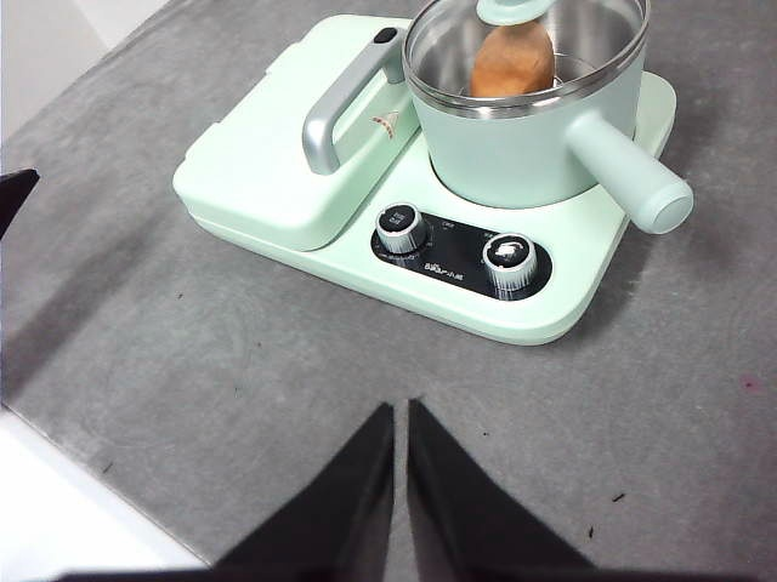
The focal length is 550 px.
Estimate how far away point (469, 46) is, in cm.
38.9
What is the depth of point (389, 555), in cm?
33.1
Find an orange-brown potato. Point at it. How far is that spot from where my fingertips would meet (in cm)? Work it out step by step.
Where the fingertips would meet: at (402, 420), depth ≈ 12.3 cm
Orange-brown potato: at (514, 61), depth ≈ 35.8 cm
Forward = object depth - fingertip depth = 35.8 - 12.3 = 23.5 cm
Right of the fingertips ≈ 7.4 cm
Down from the fingertips ≈ -17.8 cm
Total distance = √(forward² + right² + down²) = √(23.5² + 7.4² + (-17.8)²) = 30.4 cm
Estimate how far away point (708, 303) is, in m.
0.370
